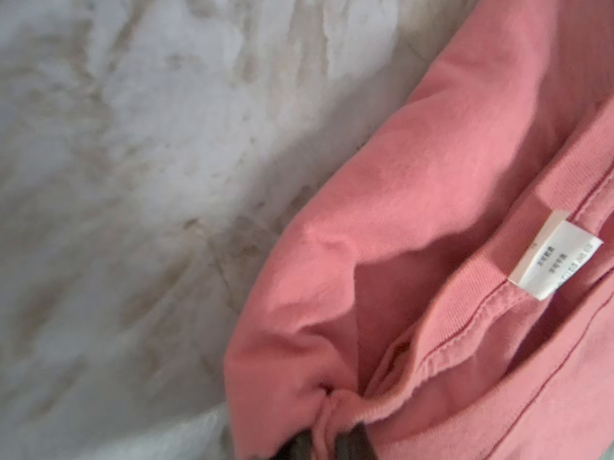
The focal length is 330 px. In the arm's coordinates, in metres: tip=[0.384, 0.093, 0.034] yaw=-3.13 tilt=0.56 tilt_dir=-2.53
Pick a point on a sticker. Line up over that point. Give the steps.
Sticker: pixel (561, 249)
Going straight down, the gripper lands at: (302, 379)
Gap right in the image: about 0.077 m
Gap up in the image: about 0.042 m
Image right, in the arm's axes = (cos(yaw), sin(yaw)) = (cos(-3.13), sin(-3.13)) = (-1.000, -0.012)
Image up, in the arm's axes = (-sin(yaw), cos(yaw)) = (0.012, -1.000)
Move = gap right * image right + gap up * image up = 0.077 * (-1.000, -0.012) + 0.042 * (0.012, -1.000) = (-0.076, -0.043) m
Goal = tip + move = (0.384, 0.093) + (-0.076, -0.043) = (0.308, 0.050) m
Distance to move = sqrt((-0.076)^2 + (-0.043)^2) = 0.087 m
Lined up before the move (within 0.02 m)? 0.087 >= 0.02, so no
